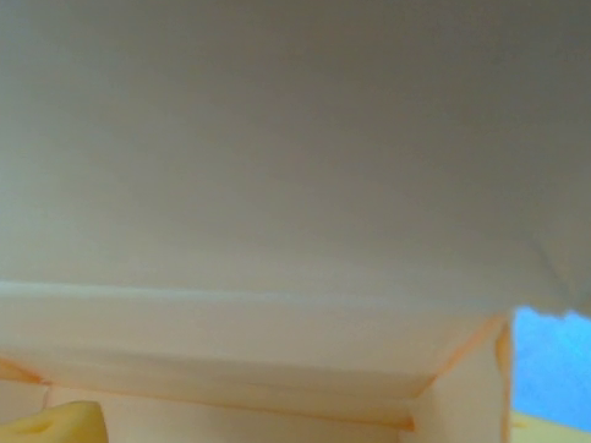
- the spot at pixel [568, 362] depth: 17.7 cm
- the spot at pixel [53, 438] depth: 7.1 cm
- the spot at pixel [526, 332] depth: 18.4 cm
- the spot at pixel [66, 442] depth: 7.4 cm
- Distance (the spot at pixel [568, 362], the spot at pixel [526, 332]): 1.6 cm
